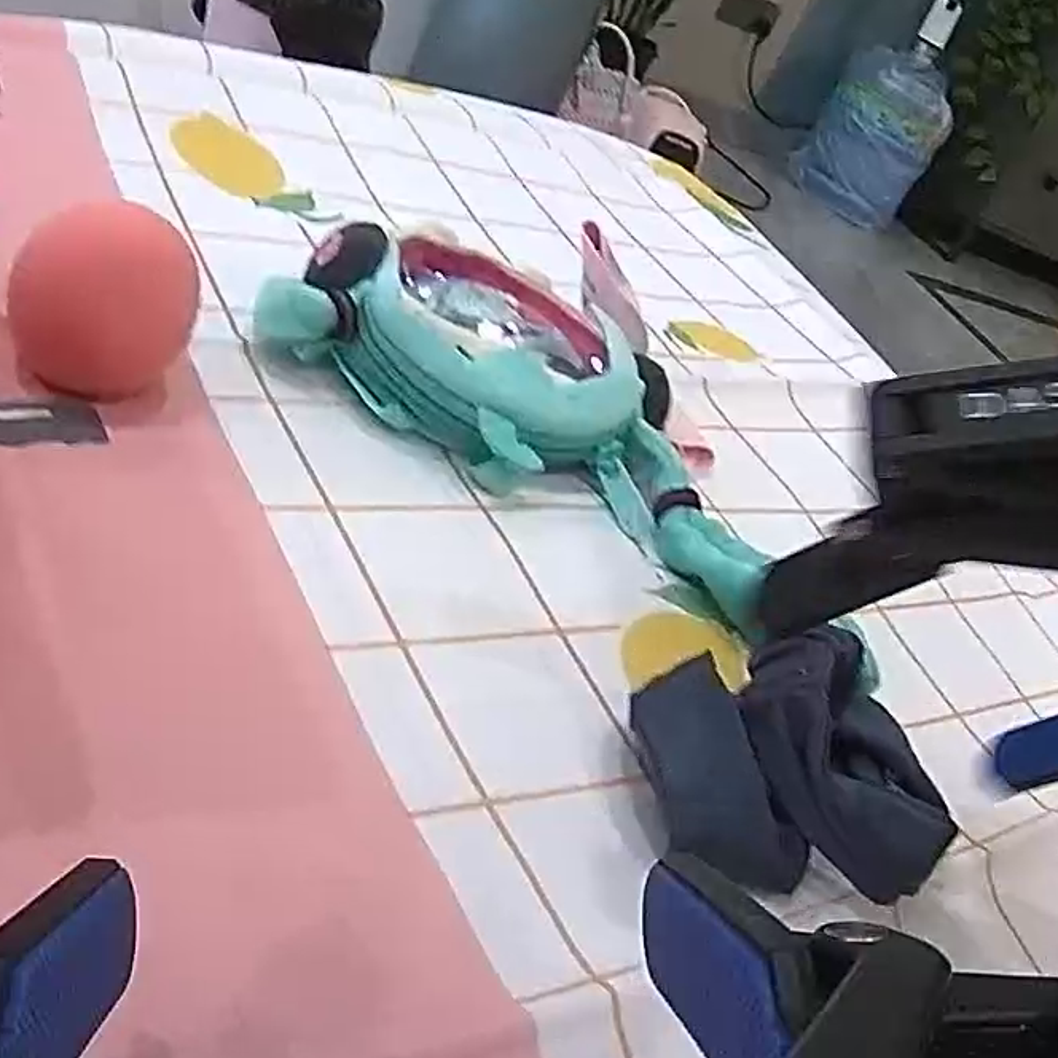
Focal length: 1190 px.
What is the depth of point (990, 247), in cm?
282.1
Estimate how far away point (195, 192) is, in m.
0.427
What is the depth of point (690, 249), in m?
0.582
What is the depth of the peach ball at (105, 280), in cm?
31.7
